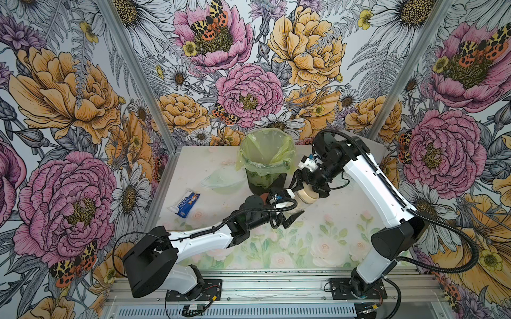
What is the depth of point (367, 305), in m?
0.727
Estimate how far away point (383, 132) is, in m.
1.112
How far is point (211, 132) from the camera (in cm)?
119.9
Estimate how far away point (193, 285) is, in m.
0.627
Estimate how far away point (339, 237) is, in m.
0.887
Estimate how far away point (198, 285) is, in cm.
64.4
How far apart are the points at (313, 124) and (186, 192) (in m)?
0.773
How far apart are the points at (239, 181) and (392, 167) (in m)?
0.795
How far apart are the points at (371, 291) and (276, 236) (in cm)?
38.5
